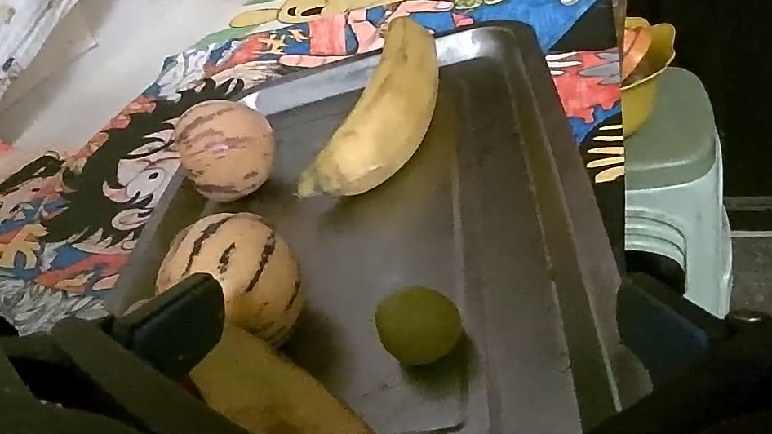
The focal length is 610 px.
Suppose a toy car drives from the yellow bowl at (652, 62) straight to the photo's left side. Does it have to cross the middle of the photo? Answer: yes
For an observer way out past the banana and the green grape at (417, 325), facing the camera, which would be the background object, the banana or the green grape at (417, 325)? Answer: the green grape
